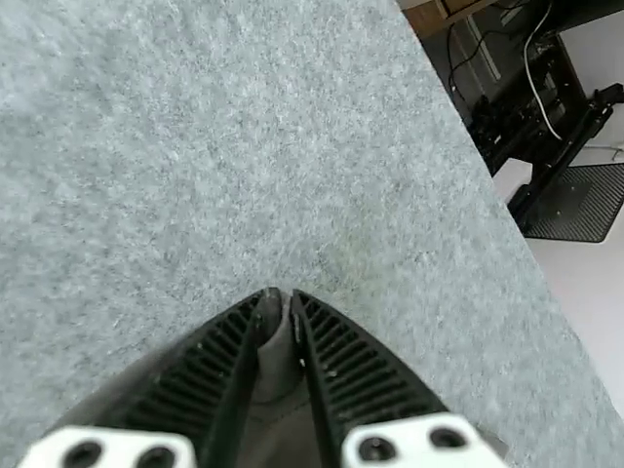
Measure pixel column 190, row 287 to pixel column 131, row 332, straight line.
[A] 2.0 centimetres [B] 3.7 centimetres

B

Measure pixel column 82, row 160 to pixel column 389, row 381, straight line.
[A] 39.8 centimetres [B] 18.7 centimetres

B

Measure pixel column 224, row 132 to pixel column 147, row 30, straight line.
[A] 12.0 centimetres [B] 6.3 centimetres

B

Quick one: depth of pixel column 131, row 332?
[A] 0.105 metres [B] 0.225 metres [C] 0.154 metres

B

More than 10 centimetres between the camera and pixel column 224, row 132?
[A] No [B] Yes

B

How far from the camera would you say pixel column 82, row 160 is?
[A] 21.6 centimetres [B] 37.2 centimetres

A

